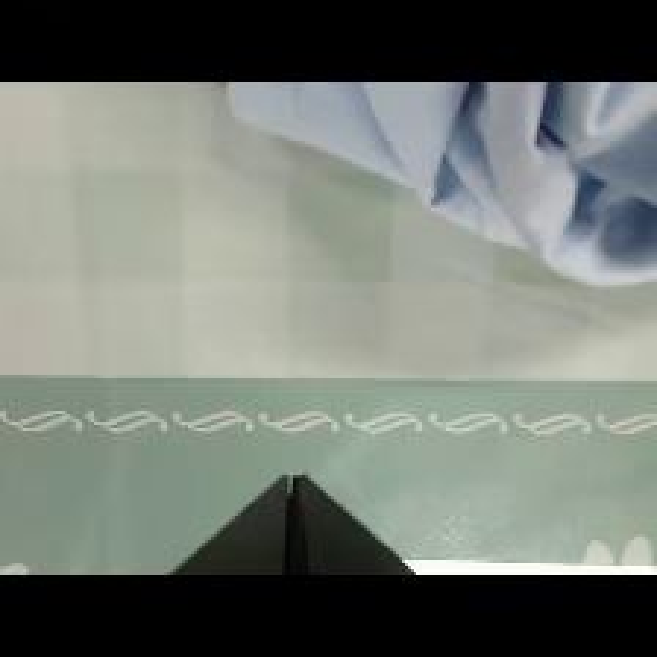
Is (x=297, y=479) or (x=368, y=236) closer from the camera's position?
(x=297, y=479)

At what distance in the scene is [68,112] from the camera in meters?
0.256

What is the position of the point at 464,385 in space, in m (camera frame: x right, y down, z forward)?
(0.080, 0.009, 0.299)

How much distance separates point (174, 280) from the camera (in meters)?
0.279

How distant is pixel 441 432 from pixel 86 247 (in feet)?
0.571

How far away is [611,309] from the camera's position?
0.949ft

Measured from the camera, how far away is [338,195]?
27.0 cm

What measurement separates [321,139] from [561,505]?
8.01 inches

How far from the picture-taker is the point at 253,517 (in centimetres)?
16.0

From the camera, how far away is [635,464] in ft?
1.033

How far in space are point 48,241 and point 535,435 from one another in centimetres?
22.9

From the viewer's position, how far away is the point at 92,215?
27.0cm

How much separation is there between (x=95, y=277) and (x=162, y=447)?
0.081 m

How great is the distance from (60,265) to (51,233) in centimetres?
1.3

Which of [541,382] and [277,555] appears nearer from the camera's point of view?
[277,555]

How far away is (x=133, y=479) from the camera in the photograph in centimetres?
30.8

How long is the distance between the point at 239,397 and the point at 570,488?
0.532 feet

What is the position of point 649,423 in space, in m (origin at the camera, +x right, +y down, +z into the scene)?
(0.166, 0.027, 0.308)

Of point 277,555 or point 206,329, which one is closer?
point 277,555

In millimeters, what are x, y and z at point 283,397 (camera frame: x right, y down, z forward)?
(-1, 14, 298)

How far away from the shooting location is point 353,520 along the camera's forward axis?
16.0 cm
